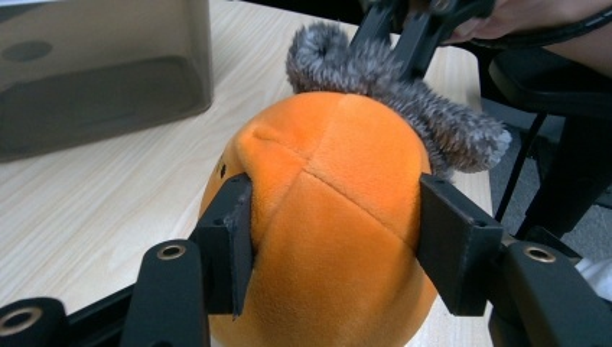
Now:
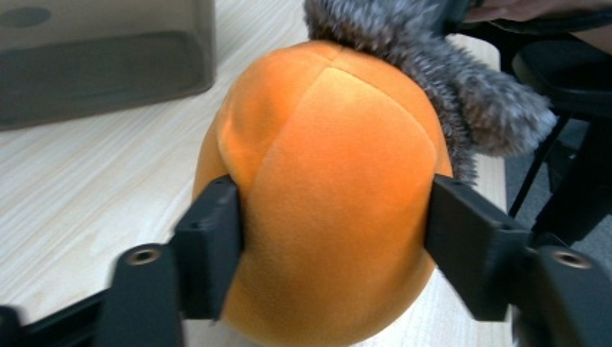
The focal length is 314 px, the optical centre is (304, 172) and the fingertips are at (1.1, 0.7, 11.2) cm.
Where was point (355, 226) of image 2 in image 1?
[355, 224]
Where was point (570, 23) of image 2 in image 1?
[536, 39]
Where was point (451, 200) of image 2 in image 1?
[433, 198]
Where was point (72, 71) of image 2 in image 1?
[79, 100]
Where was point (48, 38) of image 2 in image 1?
[53, 70]
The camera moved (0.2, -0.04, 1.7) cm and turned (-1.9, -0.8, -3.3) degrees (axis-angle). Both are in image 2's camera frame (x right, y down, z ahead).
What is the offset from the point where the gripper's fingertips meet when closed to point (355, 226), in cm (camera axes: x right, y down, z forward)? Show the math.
In image 1: (355, 224)
Lens distortion: small
With the camera's turn undone = (355, 224) rotated by (1.9, 0.8, 3.3) degrees = (356, 216)
Disparity in y = 216 - 226 = -10 px
Pixels from centre = 216 - 172 = 44 px
Depth = (focal length * move down - pixels from centre * move ahead) / disparity = (314 * (-0.04) - 44 * 1.7) / (-10) = (-12.56 - 74.8) / (-10) = -87.36 / (-10) = 8.7 cm
Right of the camera = (x - centre x) * depth / focal length = (355 - 304) * 8.7 / 314 = 1.4 cm
Down from the camera = (y - centre y) * depth / focal length = (226 - 172) * 8.7 / 314 = 1.5 cm
From the fingertips = (right, down, depth) - fingertips = (1.4, 1.5, 8.7) - (1.1, 0.7, 11.2) = (0.3, 0.8, -2.5) cm
Is that point where the fingertips would close? maybe
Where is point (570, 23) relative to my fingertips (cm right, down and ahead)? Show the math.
In image 1: (536, 39)
Lens distortion: small, but the shift is too small to rely on once the turn is undone
Depth by eye: about 21.8 cm
Right of the camera: about 18.7 cm
Down from the camera: about -10.5 cm
From the fingertips = (right, down, depth) - fingertips = (18.7, -10.5, 21.8) - (1.1, 0.7, 11.2) = (17.6, -11.2, 10.6) cm
Is that point where the fingertips would close? no
